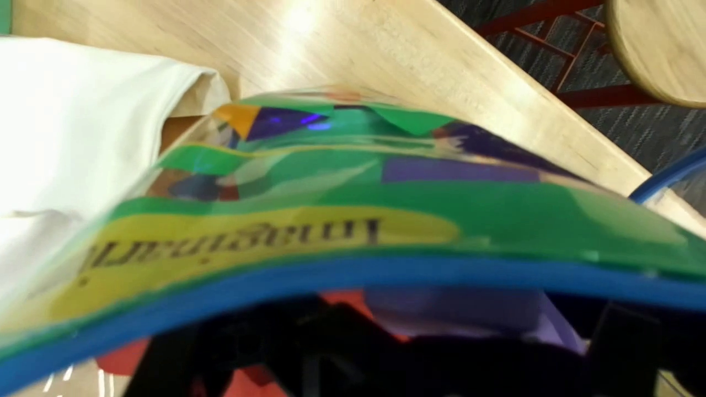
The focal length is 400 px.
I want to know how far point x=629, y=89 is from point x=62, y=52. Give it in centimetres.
roughly 87 cm
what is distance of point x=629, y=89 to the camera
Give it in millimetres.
roughly 762 mm
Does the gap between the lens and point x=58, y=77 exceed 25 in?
no
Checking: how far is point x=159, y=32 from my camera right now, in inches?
roughly 12 in
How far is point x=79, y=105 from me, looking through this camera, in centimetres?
roughly 29 cm
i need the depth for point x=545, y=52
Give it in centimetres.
roughly 123 cm
